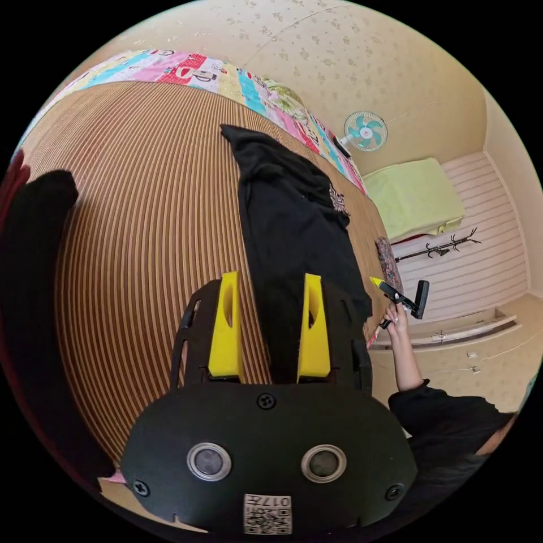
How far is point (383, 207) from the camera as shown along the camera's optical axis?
1.772 metres

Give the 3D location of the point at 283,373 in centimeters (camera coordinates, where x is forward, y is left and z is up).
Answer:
(24.9, -1.5, -16.9)

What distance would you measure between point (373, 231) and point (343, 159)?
25.79 inches

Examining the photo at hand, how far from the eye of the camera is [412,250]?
6.212 feet

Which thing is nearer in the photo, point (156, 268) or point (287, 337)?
point (156, 268)

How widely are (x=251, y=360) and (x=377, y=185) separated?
2.569m

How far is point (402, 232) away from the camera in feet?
5.433

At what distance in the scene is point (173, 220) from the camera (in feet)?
0.652

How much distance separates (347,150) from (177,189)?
158.4 cm

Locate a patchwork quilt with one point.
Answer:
[186, 65]

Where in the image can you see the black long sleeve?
(288, 227)

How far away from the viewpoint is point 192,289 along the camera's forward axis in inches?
7.82

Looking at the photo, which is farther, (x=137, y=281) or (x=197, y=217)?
(x=197, y=217)

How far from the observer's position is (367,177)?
5.973ft

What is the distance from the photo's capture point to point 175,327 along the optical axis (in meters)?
0.172

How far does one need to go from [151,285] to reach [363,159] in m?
2.433

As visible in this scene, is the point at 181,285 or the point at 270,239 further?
the point at 270,239

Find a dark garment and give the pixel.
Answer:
(34, 237)

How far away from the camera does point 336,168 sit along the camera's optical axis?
0.799m

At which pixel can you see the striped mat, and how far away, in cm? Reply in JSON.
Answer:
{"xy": [141, 227], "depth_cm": 16.7}

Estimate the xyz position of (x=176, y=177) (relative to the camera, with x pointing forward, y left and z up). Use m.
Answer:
(0.210, 0.168, 0.170)
